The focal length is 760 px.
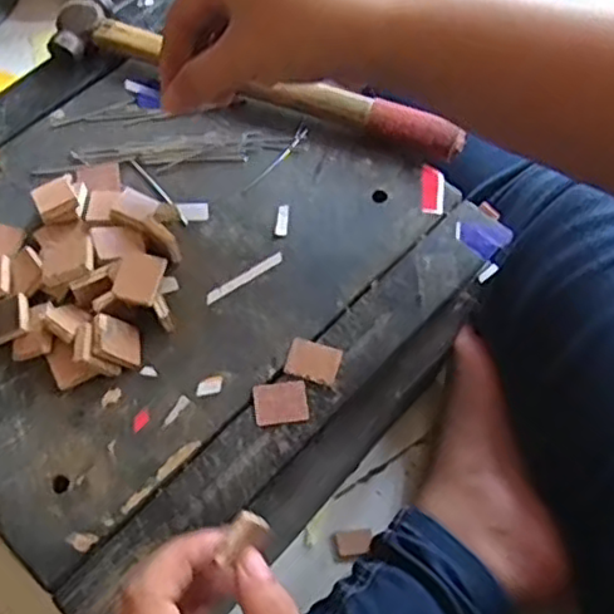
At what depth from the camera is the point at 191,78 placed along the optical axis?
34.6 cm

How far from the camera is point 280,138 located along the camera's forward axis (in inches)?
16.64

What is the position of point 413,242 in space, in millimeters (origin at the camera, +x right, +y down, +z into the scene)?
(55, -33, 396)

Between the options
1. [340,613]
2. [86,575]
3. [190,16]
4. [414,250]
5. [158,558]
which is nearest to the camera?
[158,558]

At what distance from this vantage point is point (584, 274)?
1.537 feet

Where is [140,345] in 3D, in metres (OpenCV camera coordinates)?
(-0.080, 0.019, 0.358)

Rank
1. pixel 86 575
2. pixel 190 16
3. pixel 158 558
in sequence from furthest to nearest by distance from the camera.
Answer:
pixel 190 16 > pixel 86 575 > pixel 158 558

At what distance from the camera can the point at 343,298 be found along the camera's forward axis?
0.38 meters

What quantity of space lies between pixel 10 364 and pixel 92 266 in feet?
0.20

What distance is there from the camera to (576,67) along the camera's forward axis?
0.981ft

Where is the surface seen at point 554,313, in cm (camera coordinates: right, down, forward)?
(15.1, 0.4, 46.8)

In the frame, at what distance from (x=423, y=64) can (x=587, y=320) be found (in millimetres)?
212

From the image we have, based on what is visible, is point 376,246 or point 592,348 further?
point 592,348

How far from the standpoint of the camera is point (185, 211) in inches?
15.75

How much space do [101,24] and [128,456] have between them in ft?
0.84

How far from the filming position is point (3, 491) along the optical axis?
1.078ft

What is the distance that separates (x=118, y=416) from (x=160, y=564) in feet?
0.34

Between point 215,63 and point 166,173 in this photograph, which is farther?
point 166,173

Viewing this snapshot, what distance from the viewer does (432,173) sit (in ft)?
1.36

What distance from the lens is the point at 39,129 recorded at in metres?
0.42

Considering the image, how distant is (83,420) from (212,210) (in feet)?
0.42

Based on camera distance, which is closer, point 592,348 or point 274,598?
point 274,598

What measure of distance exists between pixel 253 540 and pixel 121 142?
0.24m
